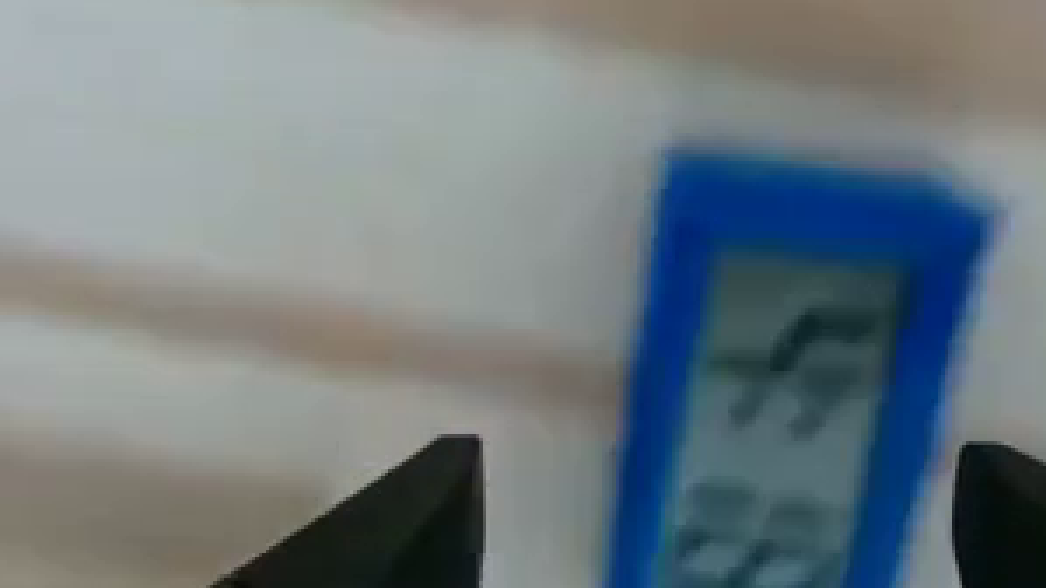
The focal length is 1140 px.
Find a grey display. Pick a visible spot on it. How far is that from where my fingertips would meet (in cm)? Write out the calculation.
Where the fingertips would meet: at (726, 485), depth ≈ 10.9 cm
Grey display: at (788, 425), depth ≈ 12.7 cm
Ahead = object depth - fingertip depth = 12.7 - 10.9 = 1.8 cm
Right of the fingertips ≈ 0.9 cm
Down from the fingertips ≈ -0.4 cm
Distance = √(ahead² + right² + down²) = √(1.8² + 0.9² + (-0.4)²) = 2.1 cm
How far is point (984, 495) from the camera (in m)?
0.10
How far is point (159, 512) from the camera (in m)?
0.14
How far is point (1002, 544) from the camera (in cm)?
9.5
